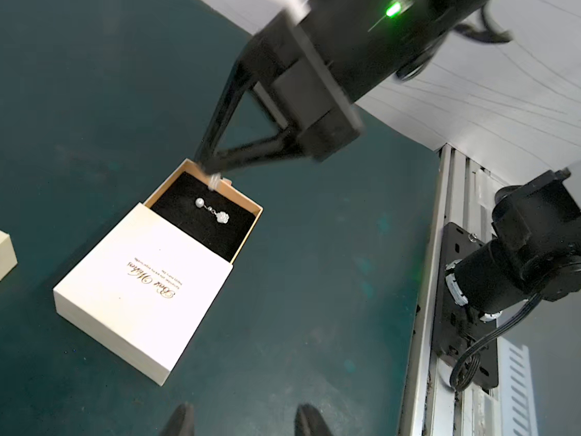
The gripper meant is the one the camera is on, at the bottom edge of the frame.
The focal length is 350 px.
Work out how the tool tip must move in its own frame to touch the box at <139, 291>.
7.3 cm to the left, then 5.5 cm down, then 13.1 cm forward.
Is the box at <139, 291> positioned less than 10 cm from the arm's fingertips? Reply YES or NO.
NO.
